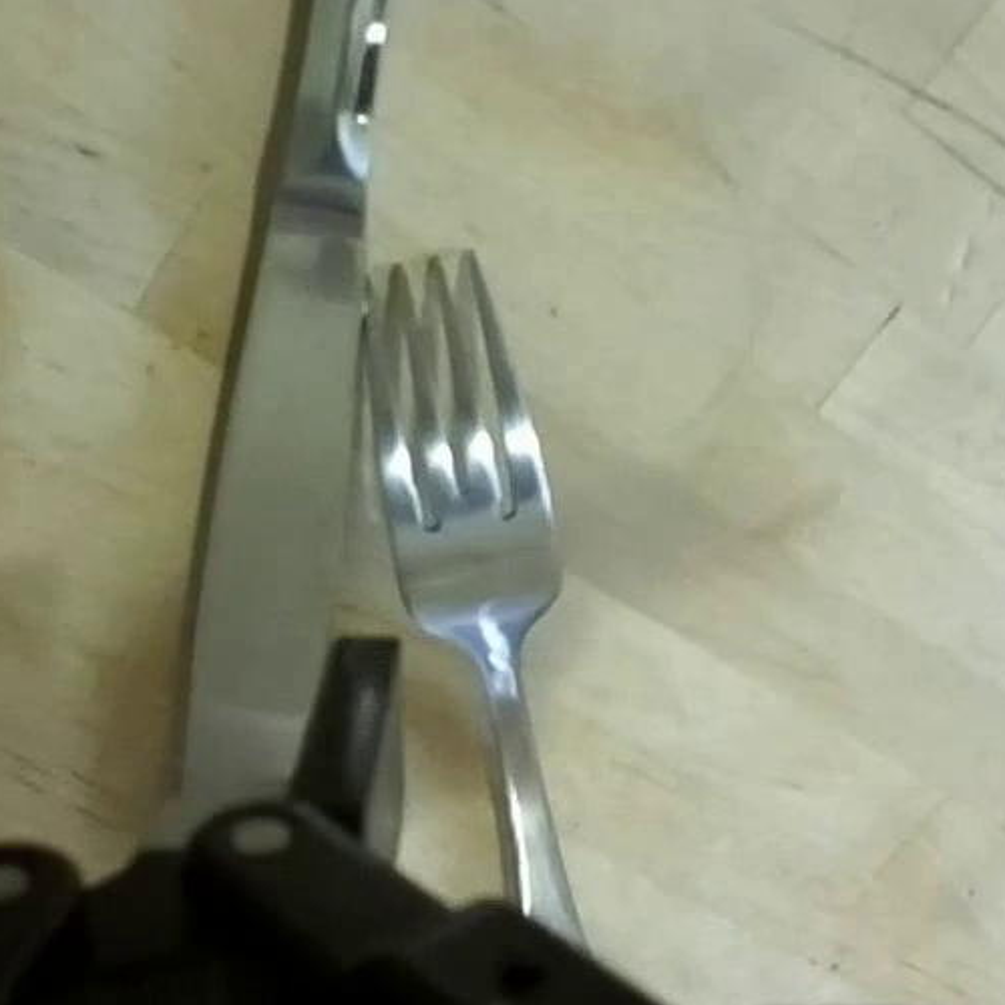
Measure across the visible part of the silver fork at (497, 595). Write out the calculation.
Actual size: about 2.7 cm
Opposite edges: (406, 616), (562, 582)
Apparent size = sqrt((562 - 406)^2 + (616 - 582)^2) = 160 px
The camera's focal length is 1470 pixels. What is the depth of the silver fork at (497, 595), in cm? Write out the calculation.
Distance from the camera = focal length * actual size / apparent size = 1470 * 2.7 / 160 = 24.8 cm
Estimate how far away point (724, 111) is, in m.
0.23
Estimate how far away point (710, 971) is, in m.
0.30
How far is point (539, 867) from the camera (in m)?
0.28
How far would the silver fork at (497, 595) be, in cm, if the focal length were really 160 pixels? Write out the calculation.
Distance from the camera = focal length * actual size / apparent size = 160 * 2.7 / 160 = 2.7 cm
